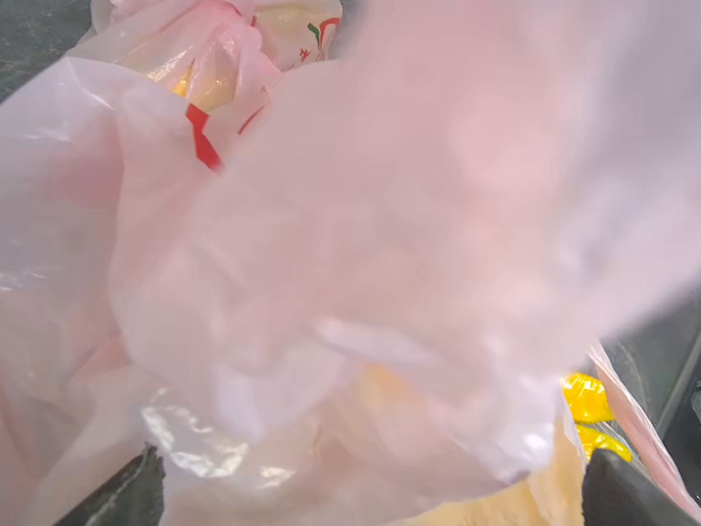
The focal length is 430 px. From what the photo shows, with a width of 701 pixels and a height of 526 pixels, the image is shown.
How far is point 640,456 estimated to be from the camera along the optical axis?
11.11 inches

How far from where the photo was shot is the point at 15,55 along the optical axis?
407mm

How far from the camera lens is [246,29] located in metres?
0.305

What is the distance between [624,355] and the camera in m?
0.426

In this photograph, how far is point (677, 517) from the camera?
0.234ft

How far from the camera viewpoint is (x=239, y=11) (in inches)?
11.96

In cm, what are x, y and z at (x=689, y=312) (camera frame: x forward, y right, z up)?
(48.5, 39.7, -5.4)

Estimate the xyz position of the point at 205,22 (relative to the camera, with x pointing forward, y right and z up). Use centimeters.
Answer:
(28.5, -9.6, 15.1)

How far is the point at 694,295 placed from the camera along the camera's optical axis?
50.4 centimetres

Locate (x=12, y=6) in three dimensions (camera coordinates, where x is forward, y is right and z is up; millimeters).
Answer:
(438, -338, 242)

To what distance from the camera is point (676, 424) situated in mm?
398

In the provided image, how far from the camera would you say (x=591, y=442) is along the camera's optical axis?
0.300m
